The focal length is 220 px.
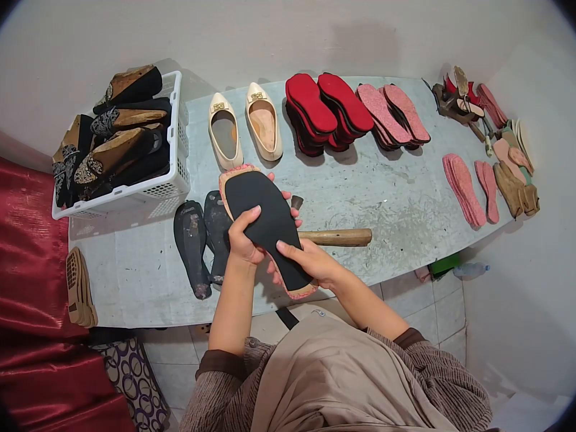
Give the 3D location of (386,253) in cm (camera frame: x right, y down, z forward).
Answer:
(25.4, 9.7, 52.6)

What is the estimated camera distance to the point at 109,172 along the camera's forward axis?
372mm

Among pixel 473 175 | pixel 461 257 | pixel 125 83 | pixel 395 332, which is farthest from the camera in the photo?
pixel 461 257

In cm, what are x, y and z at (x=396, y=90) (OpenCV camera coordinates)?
(36.3, -41.9, 58.9)

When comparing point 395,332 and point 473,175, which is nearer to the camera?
point 395,332

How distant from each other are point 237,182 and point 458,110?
90.2 cm

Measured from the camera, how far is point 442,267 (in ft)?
3.933

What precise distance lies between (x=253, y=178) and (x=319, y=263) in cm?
16.1

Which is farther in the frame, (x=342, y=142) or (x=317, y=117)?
(x=342, y=142)

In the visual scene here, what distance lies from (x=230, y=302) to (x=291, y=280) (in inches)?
4.22

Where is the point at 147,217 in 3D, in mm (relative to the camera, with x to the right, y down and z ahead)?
(-393, 6, 534)

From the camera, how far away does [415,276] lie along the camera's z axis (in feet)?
3.892

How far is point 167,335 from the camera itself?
1059 mm

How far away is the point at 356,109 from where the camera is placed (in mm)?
472

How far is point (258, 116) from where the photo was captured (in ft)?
1.925

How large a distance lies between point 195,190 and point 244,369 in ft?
1.462

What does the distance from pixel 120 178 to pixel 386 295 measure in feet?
4.585

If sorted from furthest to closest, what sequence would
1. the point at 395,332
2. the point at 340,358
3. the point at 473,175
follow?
the point at 473,175, the point at 395,332, the point at 340,358

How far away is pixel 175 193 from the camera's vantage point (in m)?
0.545

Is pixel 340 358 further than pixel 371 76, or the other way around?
pixel 371 76

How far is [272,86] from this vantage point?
2.171ft

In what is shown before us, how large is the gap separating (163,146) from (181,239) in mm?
228

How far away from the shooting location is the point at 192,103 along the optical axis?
600mm
